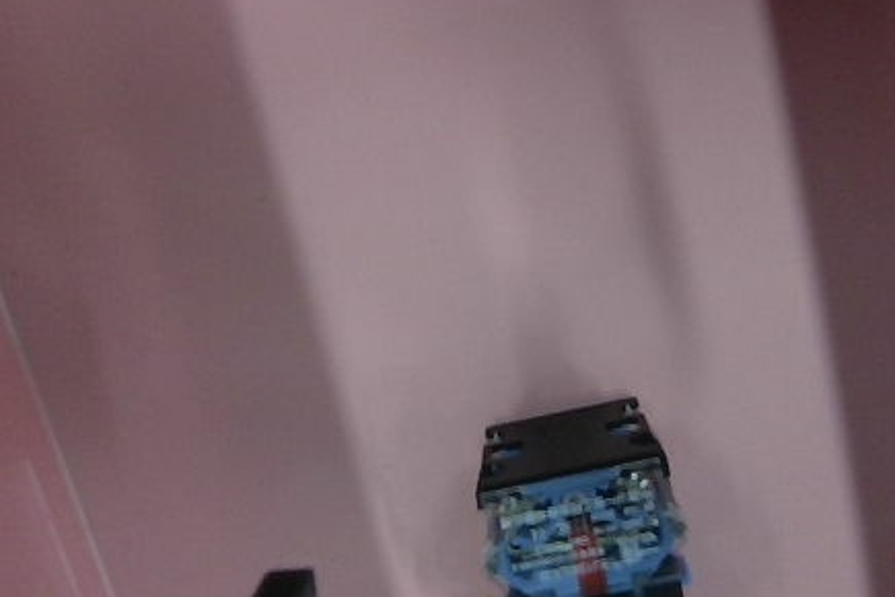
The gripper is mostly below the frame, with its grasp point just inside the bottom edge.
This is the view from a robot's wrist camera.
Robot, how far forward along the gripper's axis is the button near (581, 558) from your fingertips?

Approx. 0.7 cm.

